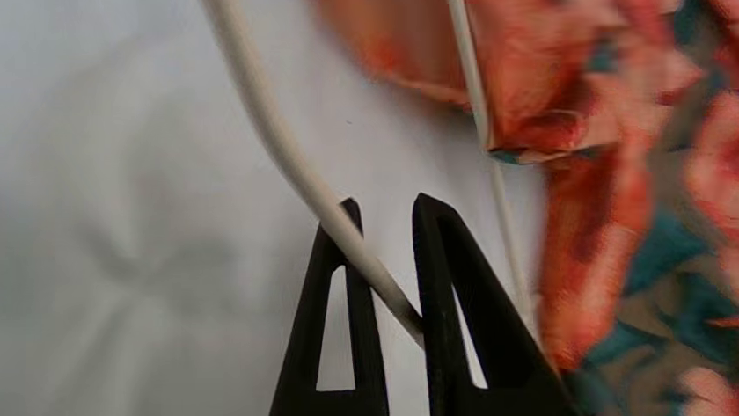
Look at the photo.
[INFO] farther object (the spot at pixel column 691, row 105 | the spot at pixel column 76, row 212): the spot at pixel column 691, row 105
[INFO] measured depth of the spot at pixel column 691, row 283: 9.7 inches
[INFO] depth excess of the spot at pixel column 187, row 252 over the spot at pixel column 44, row 345: 0.9 inches
[INFO] depth to the spot at pixel column 28, row 180: 4.5 inches
[INFO] distance camera to the spot at pixel column 383, row 239: 6.6 inches
